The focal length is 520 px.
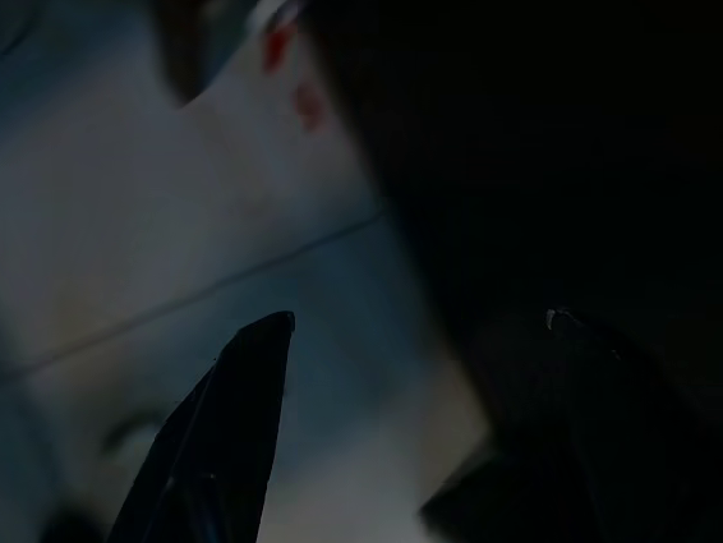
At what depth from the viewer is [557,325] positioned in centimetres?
10.3

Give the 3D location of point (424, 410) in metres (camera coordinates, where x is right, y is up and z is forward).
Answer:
(0.098, -0.216, 0.807)

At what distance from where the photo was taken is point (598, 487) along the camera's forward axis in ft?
0.27

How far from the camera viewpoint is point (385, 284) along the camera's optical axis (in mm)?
803

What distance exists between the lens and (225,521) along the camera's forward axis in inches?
2.75

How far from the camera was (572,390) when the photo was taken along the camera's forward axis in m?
0.09

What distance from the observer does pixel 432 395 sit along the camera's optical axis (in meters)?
0.81

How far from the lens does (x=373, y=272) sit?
0.80m

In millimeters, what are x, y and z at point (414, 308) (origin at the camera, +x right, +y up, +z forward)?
(83, -57, 805)

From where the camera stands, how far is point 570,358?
9.4 centimetres

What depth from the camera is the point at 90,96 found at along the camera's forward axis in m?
0.86

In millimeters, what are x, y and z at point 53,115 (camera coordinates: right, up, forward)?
(-502, 254, 847)
